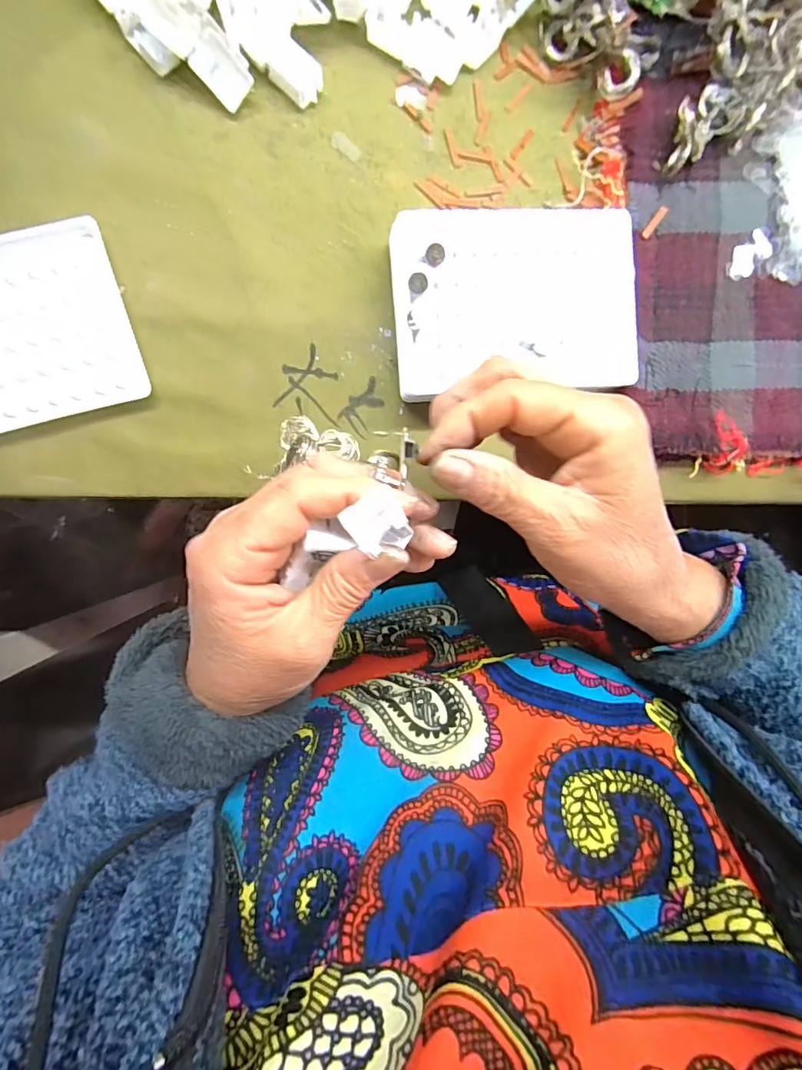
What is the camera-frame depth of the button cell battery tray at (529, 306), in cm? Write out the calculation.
Opposite edges: (393, 306), (636, 306)
Physical size parallel to the image plane: about 13.7 cm
Apparent size = 636 - 393 = 243 px
Focal length: about 490 px
Depth = focal length * physical size / apparent size = 490 * 13.7 / 243 = 27.6 cm
